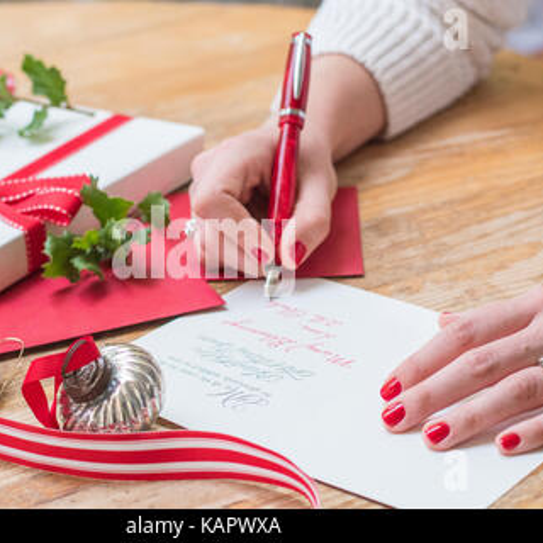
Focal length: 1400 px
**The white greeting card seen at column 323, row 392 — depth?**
0.621 meters

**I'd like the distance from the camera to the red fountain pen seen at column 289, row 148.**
0.759 meters

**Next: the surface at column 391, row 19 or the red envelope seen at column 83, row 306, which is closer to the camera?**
The red envelope seen at column 83, row 306

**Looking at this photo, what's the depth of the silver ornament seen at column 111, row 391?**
0.591 meters

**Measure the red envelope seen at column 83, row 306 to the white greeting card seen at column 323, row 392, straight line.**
0.143 meters

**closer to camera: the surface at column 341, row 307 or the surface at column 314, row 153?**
The surface at column 341, row 307

